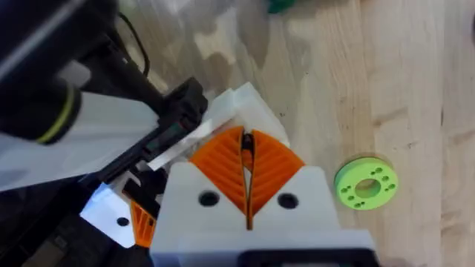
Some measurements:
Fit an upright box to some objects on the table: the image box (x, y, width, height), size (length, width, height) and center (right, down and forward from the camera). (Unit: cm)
- green object: [335, 157, 64, 53]; [9.0, 8.6, 2.1]; [19.4, 7.4, 41.6] cm

